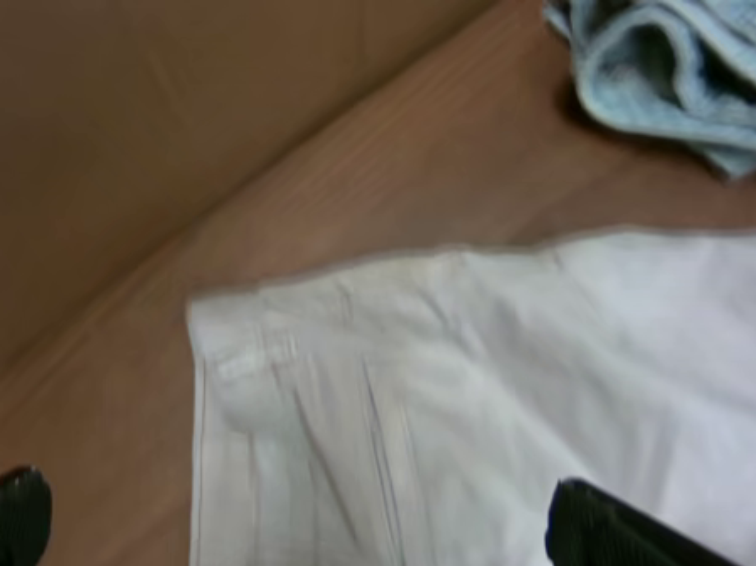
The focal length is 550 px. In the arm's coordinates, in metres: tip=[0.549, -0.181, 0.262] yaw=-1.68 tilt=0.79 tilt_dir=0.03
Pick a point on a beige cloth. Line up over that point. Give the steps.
Beige cloth: at (428, 381)
Where the gripper would land: (358, 490)
Offset right in the image: about 0.048 m
Offset up in the image: about 0.070 m
Image right, in the arm's axes = (cos(yaw), sin(yaw)) = (cos(-1.68), sin(-1.68)) = (-0.109, -0.994)
Image up, in the arm's axes = (-sin(yaw), cos(yaw)) = (0.994, -0.109)
Move = offset right * image right + offset up * image up = 0.048 * (-0.109, -0.994) + 0.070 * (0.994, -0.109) = (0.064, -0.055) m
Goal = tip + move = (0.549, -0.181) + (0.064, -0.055) = (0.613, -0.236) m
Distance to move = sqrt(0.064^2 + (-0.055)^2) = 0.084 m
Lined up already (within 0.02 m)? 0.084 >= 0.02, so no
